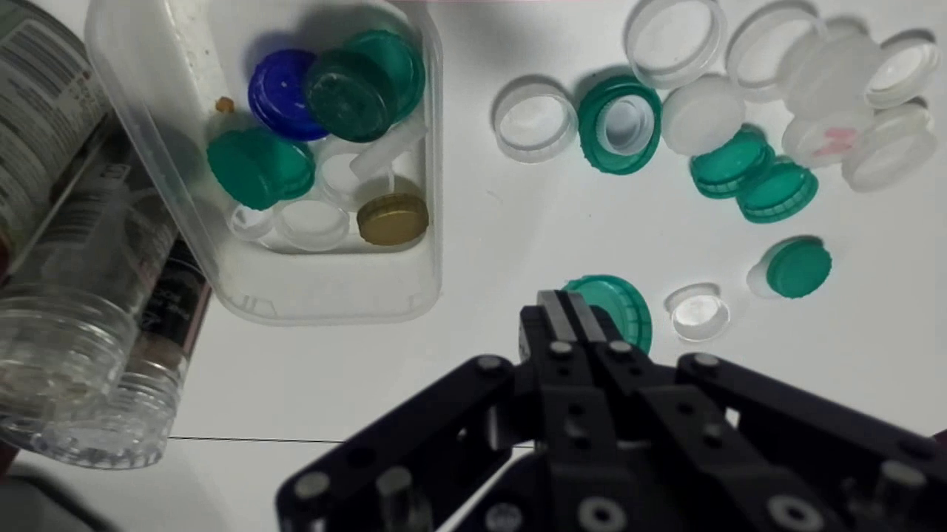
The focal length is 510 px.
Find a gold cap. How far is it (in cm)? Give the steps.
Pixel: (393, 219)
Endpoints: (359, 227), (427, 211)
Size in pixels = sqrt((427 - 359)^2 + (227 - 211)^2) = 70 px
Physical size ≈ 3.8 cm
Depth = focal length * physical size / size in pixels = 510 * 3.8 / 70 = 27.7 cm
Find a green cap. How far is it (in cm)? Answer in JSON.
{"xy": [800, 264], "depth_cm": 33.6}
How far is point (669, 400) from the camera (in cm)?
9.9
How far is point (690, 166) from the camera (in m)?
0.280
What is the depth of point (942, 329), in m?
0.434
